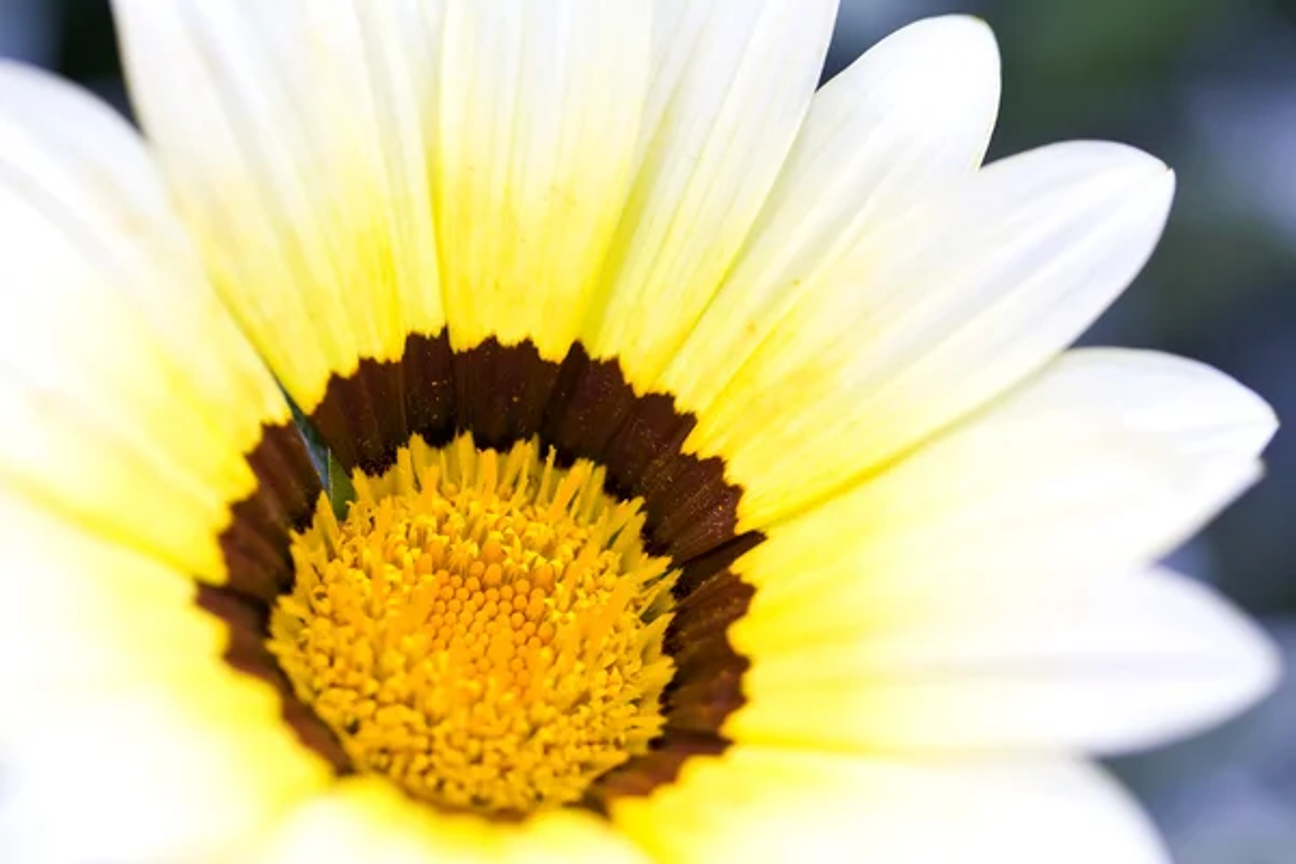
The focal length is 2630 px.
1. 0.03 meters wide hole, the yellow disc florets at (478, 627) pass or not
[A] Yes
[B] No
[A] Yes
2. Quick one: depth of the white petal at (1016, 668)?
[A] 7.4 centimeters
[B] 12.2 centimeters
[B] 12.2 centimeters
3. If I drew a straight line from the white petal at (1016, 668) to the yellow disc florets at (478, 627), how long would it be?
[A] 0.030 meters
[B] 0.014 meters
[A] 0.030 meters
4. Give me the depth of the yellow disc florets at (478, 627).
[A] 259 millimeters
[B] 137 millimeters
[B] 137 millimeters
